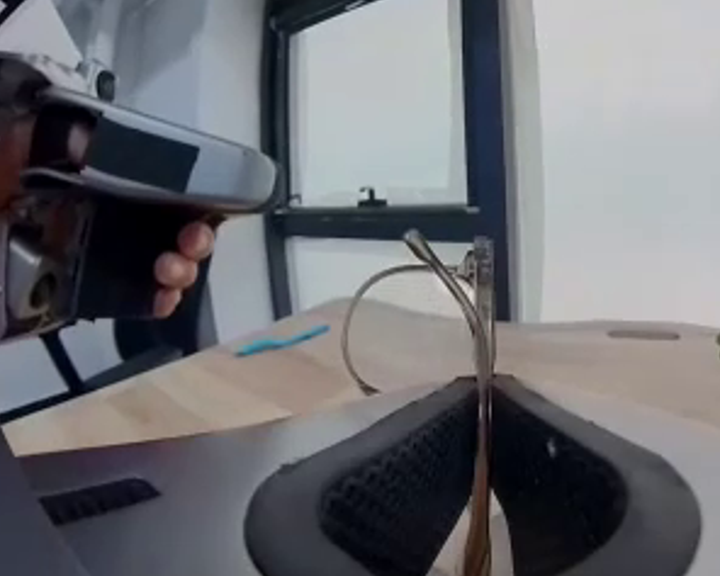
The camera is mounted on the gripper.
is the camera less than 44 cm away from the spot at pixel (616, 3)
no
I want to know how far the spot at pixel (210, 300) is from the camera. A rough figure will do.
Maybe 134 cm.
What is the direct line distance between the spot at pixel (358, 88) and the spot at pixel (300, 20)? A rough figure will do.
About 40 cm apart.
